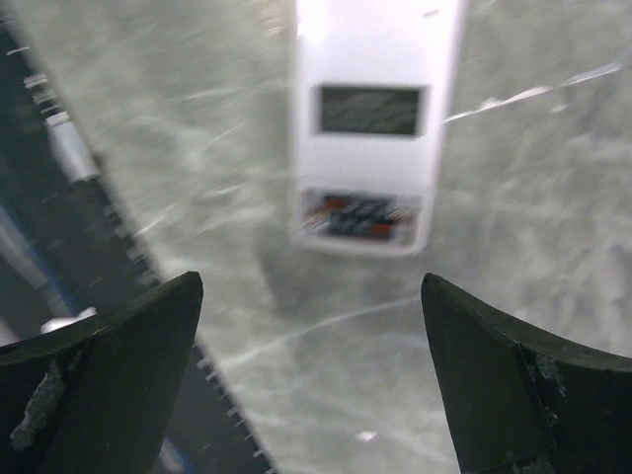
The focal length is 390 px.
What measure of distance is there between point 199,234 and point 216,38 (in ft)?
0.290

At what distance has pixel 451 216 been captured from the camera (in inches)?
6.54

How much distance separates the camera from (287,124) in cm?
15.9

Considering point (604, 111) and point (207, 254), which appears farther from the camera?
point (207, 254)

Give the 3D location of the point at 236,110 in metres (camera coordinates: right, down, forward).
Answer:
(-0.036, -0.052, 0.160)

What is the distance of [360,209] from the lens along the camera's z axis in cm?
15.4

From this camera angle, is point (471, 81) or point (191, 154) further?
point (191, 154)

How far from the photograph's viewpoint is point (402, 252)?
0.162 m

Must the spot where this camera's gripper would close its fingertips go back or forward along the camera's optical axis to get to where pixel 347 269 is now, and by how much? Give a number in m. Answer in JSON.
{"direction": "forward", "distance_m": 0.036}

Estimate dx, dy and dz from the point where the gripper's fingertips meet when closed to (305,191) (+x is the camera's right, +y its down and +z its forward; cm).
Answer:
(-0.2, -3.6, 0.4)

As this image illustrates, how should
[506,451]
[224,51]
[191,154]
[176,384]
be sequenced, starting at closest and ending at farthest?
1. [506,451]
2. [176,384]
3. [224,51]
4. [191,154]

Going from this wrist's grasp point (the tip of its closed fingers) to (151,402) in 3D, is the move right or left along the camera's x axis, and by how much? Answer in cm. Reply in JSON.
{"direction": "left", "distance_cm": 4.3}

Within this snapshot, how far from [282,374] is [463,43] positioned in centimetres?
18.7

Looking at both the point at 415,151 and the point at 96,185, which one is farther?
the point at 96,185

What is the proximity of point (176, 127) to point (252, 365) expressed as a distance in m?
0.137

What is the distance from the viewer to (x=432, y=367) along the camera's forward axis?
0.673 feet

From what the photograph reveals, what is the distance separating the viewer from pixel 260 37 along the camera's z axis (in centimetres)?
14.6

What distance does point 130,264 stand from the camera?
20.4cm

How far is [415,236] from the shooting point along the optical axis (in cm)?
15.7

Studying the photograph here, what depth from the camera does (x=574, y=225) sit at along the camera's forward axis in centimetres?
16.0

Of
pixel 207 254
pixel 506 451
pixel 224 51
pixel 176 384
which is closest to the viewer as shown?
pixel 506 451

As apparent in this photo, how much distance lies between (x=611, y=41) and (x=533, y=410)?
12.9 cm

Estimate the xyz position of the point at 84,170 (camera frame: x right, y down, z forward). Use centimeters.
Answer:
(-11.3, -3.1, 18.3)

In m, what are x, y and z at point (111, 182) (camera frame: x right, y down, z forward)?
(-0.101, -0.025, 0.184)

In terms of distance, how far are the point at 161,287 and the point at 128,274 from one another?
3.81 inches

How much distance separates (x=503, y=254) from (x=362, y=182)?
7.4 centimetres

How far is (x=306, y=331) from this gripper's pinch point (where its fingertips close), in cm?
6.6
